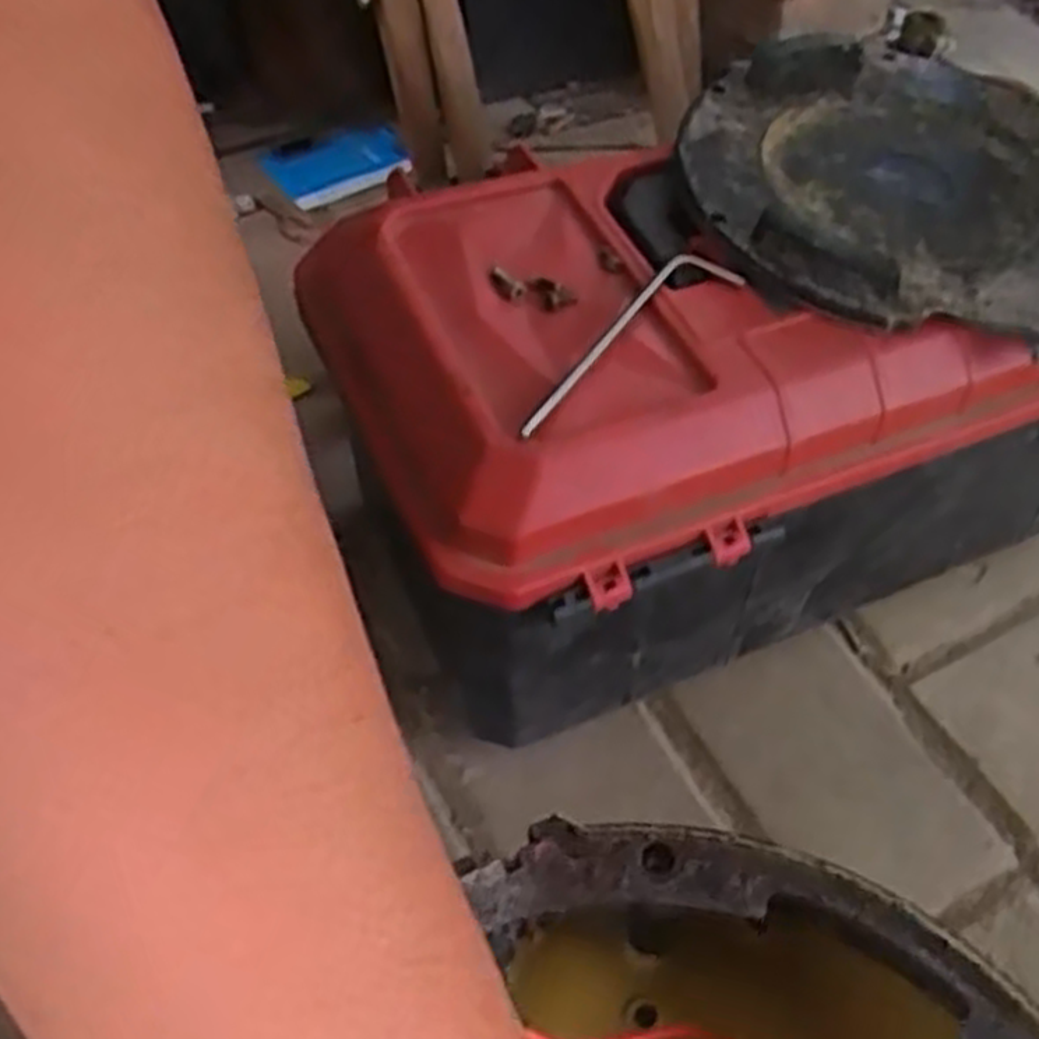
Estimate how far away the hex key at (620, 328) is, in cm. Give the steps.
Endpoints: (519, 434), (743, 277)
Actual size ≈ 9.5 cm
Size in the image = √((743 - 519)² + (434 - 277)²) = 274 px
Focal length ≈ 1100 px
Distance = focal length × actual size / size in the image = 1100 × 9.5 / 274 = 38.1 cm
